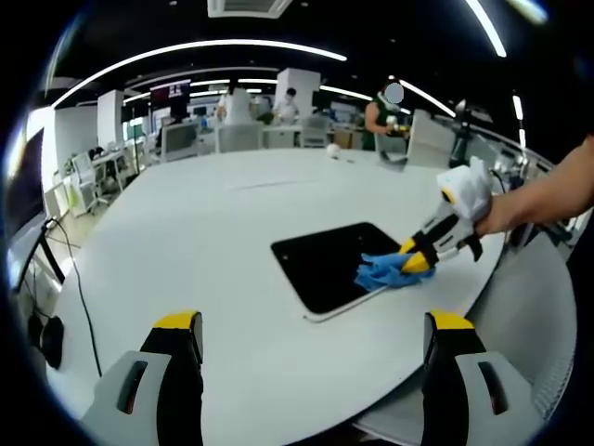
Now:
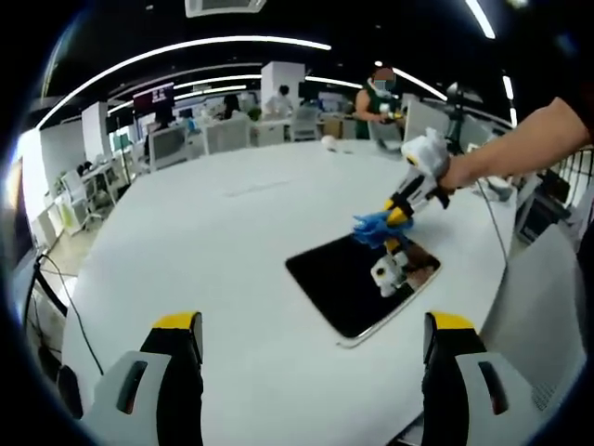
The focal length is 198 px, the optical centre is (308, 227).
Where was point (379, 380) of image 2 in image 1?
[345, 359]
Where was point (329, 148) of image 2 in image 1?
[333, 156]
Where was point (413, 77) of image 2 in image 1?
[422, 91]
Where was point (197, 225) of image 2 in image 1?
[201, 212]
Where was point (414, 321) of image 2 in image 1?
[387, 311]
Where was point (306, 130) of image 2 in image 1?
[316, 138]
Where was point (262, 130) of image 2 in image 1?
[273, 134]
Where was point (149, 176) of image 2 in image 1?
[159, 167]
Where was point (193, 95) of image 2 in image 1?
[209, 94]
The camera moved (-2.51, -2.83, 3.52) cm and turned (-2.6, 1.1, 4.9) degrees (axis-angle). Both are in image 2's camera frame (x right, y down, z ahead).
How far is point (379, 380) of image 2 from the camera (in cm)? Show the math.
Match in image 1: (345, 359)
Lens distortion: too large to triangulate
Estimated depth ≈ 15.1 cm
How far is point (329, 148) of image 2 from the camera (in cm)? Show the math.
Match in image 1: (333, 156)
Lens distortion: small
With the camera's turn undone = (333, 156) rotated by (2.6, -1.1, -4.9) degrees = (323, 144)
Disparity in x = 323 - 329 = -6 px, too small to triangulate
Estimated depth ≈ 99.3 cm
